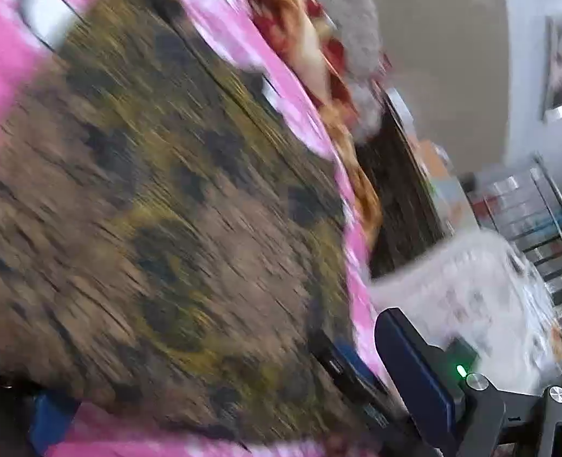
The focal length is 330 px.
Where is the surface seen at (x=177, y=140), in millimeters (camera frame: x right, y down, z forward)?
(-58, -50, 178)

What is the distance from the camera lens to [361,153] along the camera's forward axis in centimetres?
147.8

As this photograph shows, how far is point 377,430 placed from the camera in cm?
21.2

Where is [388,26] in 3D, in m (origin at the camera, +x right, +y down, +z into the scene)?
(0.493, -0.869, 1.213)

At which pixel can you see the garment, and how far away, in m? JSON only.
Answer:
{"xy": [151, 216], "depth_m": 0.149}

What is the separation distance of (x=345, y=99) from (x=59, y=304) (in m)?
0.564

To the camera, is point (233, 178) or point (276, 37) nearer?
point (233, 178)

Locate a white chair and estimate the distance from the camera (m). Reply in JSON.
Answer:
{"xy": [481, 291], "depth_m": 0.731}

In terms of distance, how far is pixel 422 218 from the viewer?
49.89 inches

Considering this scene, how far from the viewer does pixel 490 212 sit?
241.6cm

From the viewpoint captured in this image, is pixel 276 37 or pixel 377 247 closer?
pixel 276 37

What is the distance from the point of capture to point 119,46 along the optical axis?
146 millimetres

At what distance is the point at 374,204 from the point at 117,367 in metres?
0.741

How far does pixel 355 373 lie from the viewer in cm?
23.6

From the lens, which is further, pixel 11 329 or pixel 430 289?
pixel 430 289

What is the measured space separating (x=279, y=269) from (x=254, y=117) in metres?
0.133

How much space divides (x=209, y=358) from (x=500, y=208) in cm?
299.6

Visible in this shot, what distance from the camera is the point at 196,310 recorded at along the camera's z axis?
165mm

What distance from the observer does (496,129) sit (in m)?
1.840
